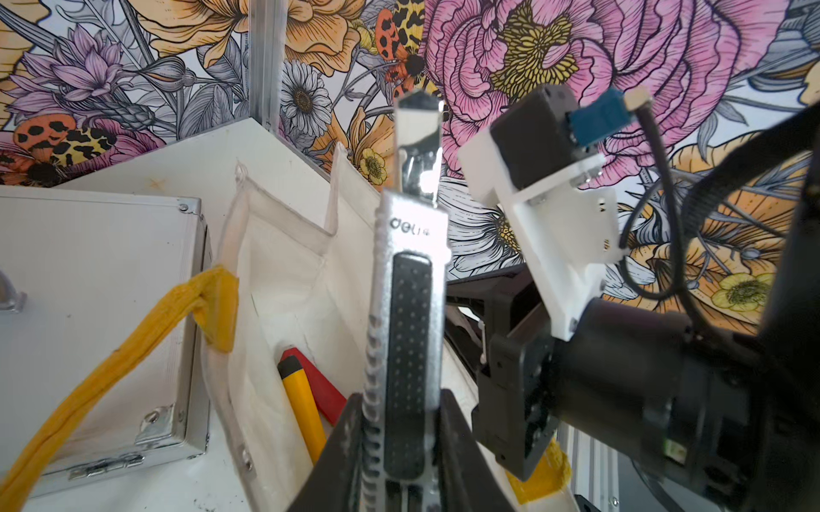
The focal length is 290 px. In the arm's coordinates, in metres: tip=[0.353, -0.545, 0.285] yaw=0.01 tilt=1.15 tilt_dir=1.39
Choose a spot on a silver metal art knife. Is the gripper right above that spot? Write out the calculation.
Silver metal art knife: pixel (411, 309)
Spot straight below the gripper: (401, 410)
Offset right in the picture ≈ -0.010 m (measured parallel to the ground, though from here the point appears right of the landing spot)
Offset up in the picture ≈ 0.018 m
Picture right, in the arm's axes = (cos(yaw), sin(yaw)) = (cos(0.01), sin(0.01)) = (1.000, 0.010)
Picture up, in the arm's axes = (-sin(yaw), cos(yaw)) = (-0.010, 1.000)
Move = offset right · picture right + offset up · picture up = -0.010 · (1.000, 0.010) + 0.018 · (-0.010, 1.000) = (-0.010, 0.018) m
Goal = tip + move = (0.353, -0.545) + (-0.010, 0.018) = (0.343, -0.527) m
Distance to move = √((-0.010)² + 0.018²) = 0.021 m
Lined up (within 0.02 m)? 0.021 ≥ 0.02, so no
